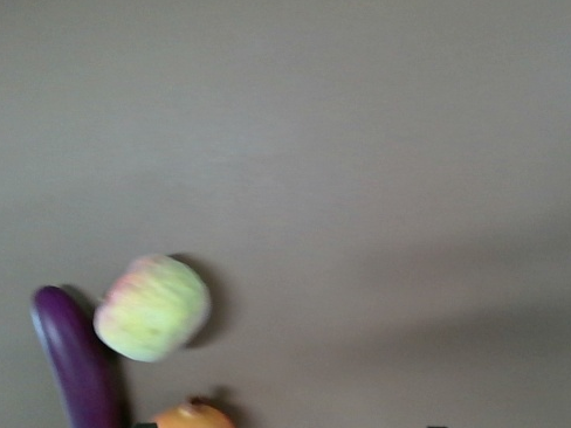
What's the minimum gripper opening that fits around the pale yellow-green peach in inches? Round it. Just the number.
Answer: 3
What is the depth value of the pale yellow-green peach in inches? Round it. Just the number.
Answer: 12
